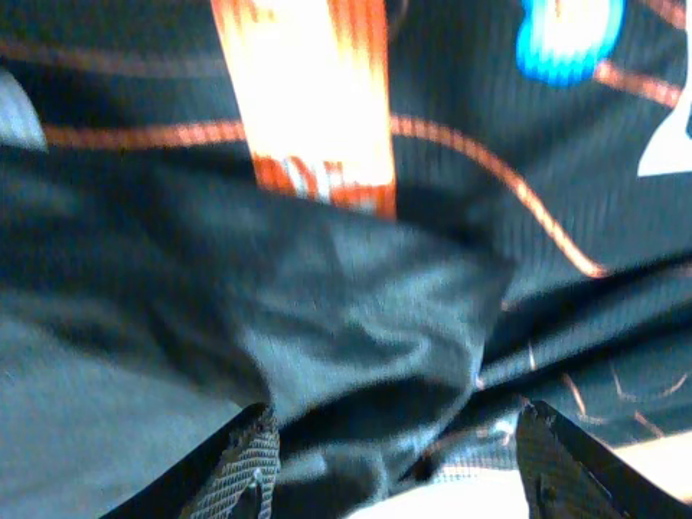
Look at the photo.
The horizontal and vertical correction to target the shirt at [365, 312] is 6 millimeters to the left and 21 millimeters up.
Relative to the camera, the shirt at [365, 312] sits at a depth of 95 millimeters.
